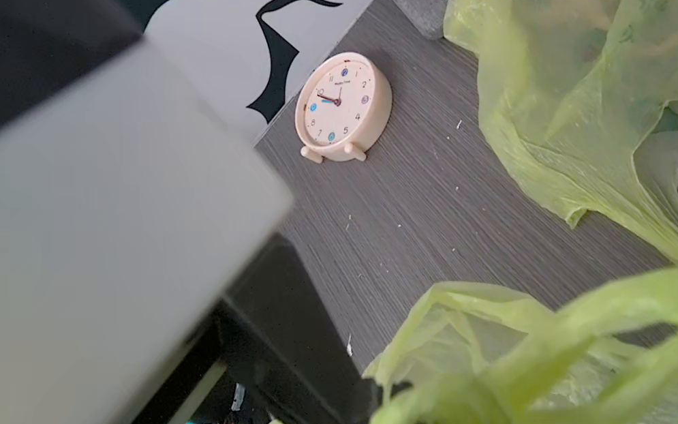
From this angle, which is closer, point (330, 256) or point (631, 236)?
point (631, 236)

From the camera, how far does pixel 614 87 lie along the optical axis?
35.3cm

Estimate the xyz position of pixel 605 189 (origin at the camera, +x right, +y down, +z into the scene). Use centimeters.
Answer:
(20.8, -1.6, 33.4)

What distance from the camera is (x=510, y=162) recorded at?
379mm

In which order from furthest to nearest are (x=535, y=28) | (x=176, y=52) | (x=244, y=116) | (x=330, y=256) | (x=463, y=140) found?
1. (x=244, y=116)
2. (x=176, y=52)
3. (x=330, y=256)
4. (x=463, y=140)
5. (x=535, y=28)

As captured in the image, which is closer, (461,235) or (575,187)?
(575,187)

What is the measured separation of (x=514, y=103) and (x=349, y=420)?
0.361 meters

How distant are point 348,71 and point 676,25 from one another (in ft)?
1.139

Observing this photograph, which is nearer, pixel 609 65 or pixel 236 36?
pixel 609 65

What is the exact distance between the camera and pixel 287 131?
64.7 cm

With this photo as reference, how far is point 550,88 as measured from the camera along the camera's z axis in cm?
38.4

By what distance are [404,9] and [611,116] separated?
10.98 inches

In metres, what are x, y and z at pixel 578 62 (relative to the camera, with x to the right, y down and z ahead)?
(0.219, -0.127, 0.381)

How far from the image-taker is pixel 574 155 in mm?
353

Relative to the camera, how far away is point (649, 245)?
33.6cm

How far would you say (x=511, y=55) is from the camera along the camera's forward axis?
0.399 meters

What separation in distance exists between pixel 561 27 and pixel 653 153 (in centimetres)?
13.8

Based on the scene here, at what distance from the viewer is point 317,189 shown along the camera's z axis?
1.899ft

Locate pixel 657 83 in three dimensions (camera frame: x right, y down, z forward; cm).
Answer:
(26.4, -9.8, 33.8)

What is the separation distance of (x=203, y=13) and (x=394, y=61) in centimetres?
25.4

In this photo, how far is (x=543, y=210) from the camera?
39.6 centimetres

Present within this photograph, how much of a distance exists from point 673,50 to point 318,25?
48.0 centimetres

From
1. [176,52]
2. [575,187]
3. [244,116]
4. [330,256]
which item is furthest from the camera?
[244,116]
